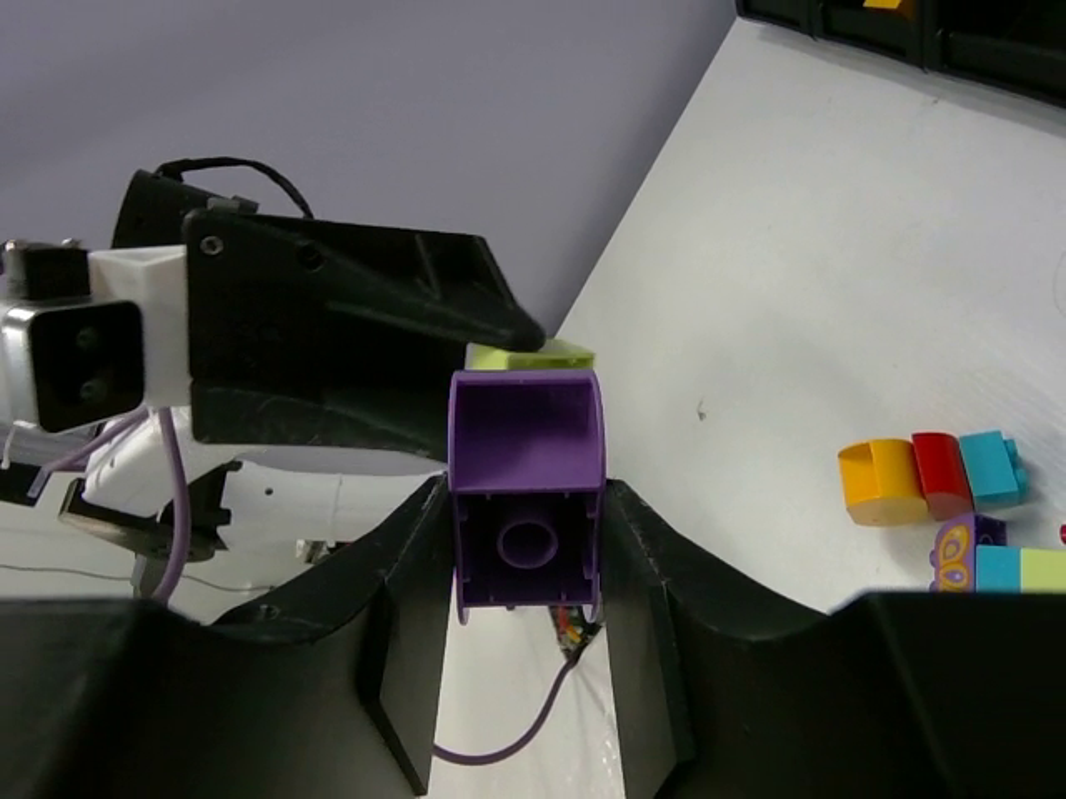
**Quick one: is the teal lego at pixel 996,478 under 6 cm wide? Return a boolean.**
true

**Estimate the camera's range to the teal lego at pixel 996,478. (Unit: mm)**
316 mm

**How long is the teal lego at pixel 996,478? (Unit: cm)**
3.8 cm

